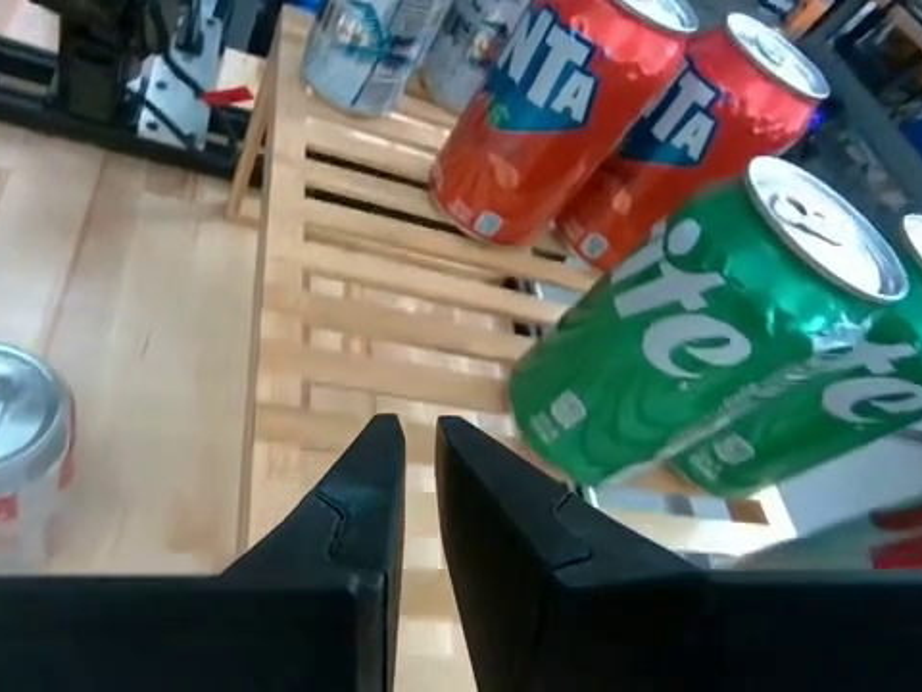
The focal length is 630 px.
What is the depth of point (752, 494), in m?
0.288
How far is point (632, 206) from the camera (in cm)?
29.8
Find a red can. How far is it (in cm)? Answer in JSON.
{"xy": [592, 56], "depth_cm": 22.9}
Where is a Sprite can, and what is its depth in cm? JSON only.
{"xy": [763, 277], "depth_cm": 16.4}
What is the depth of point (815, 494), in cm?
196.6
